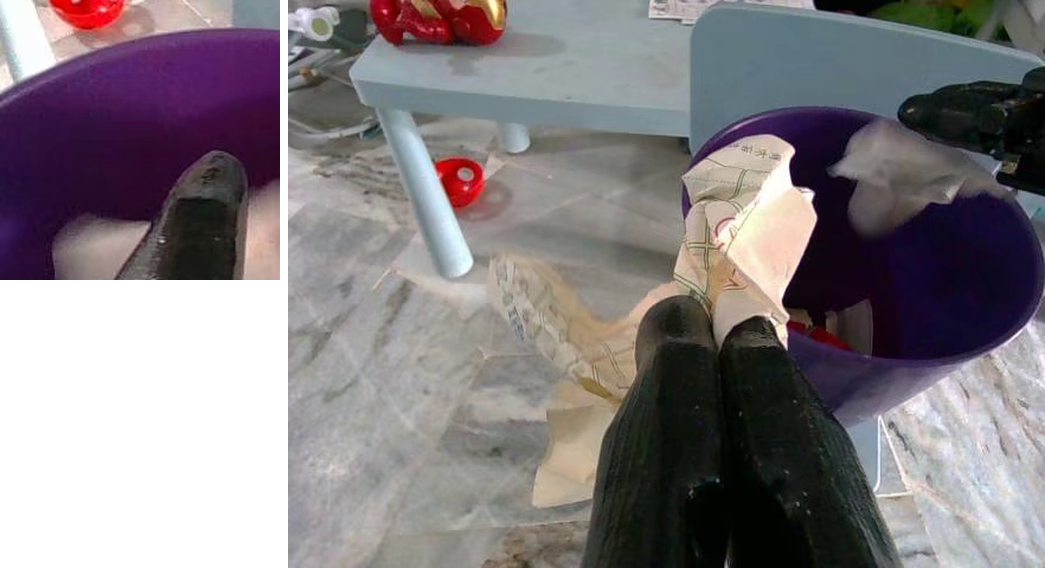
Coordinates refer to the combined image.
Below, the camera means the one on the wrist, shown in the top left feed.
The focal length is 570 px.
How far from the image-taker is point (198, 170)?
93 millimetres

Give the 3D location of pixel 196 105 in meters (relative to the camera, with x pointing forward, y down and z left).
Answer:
(0.286, -0.017, -0.029)

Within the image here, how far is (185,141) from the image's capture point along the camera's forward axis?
302mm

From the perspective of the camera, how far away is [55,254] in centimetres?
31.8

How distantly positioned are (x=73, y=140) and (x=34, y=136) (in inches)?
0.78

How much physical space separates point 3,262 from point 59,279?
0.128 ft

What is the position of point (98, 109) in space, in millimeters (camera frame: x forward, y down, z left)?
(278, -14, 19)

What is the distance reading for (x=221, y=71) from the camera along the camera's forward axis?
0.271m

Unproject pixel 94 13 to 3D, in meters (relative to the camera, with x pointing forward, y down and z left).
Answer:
(1.167, -0.253, 0.087)

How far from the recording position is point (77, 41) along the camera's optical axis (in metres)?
1.190

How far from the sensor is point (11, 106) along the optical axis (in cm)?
25.8

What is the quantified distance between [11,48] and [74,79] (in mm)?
727

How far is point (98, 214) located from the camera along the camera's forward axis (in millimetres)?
321

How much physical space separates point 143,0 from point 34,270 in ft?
3.295

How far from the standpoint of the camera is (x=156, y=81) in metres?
0.274

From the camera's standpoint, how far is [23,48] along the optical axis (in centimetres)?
95.9
